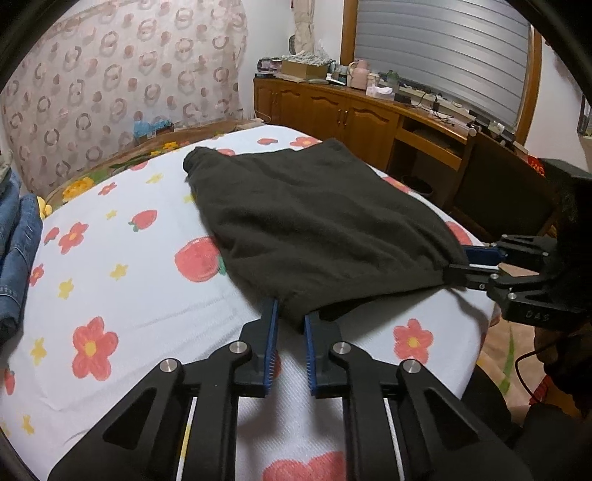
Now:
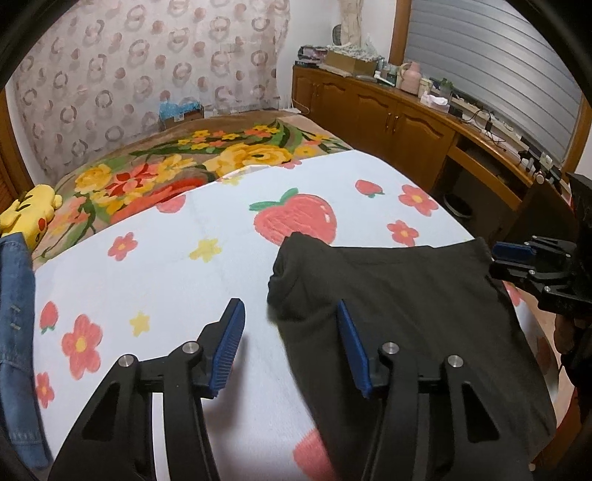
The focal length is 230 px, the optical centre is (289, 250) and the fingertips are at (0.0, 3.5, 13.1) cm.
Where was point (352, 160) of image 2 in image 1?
[262, 129]
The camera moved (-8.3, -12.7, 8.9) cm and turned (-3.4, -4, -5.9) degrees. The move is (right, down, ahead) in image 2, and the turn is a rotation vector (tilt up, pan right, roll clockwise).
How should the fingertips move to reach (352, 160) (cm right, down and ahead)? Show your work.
Match in image 1: (262, 129)
Lens distortion: too large to triangulate
Estimated depth ≈ 28.5 cm
Right of the camera ≈ 8.4 cm
Down from the camera ≈ -12.1 cm
From the fingertips = (right, down, depth) − fingertips = (8.4, -12.1, 28.5) − (0.0, 3.5, 13.1) = (8.4, -15.6, 15.4) cm
Between the fingers? no
